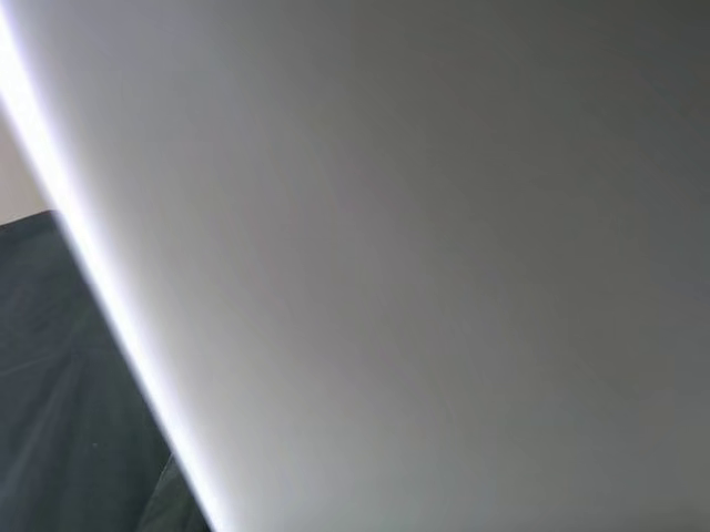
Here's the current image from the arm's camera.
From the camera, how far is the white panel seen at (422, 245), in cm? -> Approximately 4.2 cm.
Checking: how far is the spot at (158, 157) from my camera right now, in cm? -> The depth is 6.5 cm.
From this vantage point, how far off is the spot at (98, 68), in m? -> 0.063 m, roughly.
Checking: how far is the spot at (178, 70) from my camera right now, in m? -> Approximately 0.044 m.
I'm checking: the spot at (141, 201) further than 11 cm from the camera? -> No.
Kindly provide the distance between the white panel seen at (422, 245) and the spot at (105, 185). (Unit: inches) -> roughly 2.0 in
